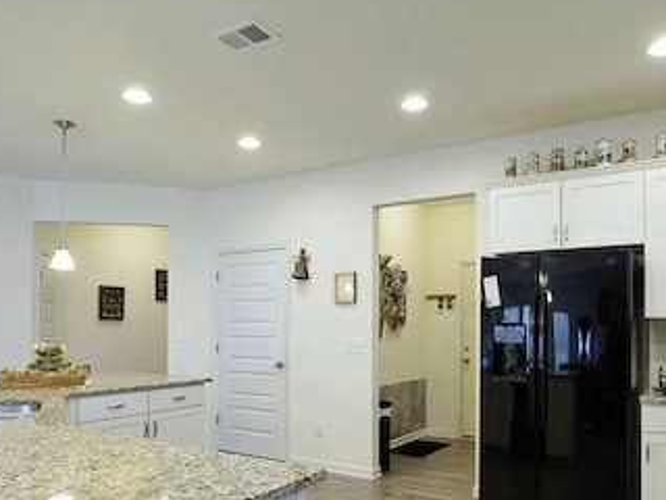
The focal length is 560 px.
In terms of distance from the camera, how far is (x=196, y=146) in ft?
15.4

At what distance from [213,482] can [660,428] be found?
2.68 metres

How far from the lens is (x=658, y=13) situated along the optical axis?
8.40ft

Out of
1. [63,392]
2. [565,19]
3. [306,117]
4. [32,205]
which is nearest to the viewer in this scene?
[565,19]

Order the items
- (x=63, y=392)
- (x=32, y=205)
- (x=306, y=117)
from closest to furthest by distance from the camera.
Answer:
(x=63, y=392) < (x=306, y=117) < (x=32, y=205)

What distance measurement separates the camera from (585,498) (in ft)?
9.84

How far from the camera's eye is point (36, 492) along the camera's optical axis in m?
1.18

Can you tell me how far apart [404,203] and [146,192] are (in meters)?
2.82

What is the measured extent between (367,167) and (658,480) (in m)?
3.26

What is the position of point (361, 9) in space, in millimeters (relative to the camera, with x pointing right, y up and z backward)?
(135, 1046, -2629)

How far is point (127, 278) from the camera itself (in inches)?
302

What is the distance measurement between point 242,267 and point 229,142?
155 centimetres

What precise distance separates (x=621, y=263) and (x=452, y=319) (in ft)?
11.8

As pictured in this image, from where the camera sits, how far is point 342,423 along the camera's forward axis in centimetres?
485

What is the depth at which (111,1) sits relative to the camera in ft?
8.62

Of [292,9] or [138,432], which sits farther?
[138,432]

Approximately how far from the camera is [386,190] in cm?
487

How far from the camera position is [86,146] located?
477 centimetres

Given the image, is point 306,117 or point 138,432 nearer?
point 138,432

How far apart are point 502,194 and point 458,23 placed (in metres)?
1.37

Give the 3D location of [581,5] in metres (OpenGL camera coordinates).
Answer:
(1.09, 1.05, -2.52)

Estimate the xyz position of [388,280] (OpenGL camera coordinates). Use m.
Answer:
(0.61, -0.35, -6.04)

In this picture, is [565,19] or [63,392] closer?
[565,19]
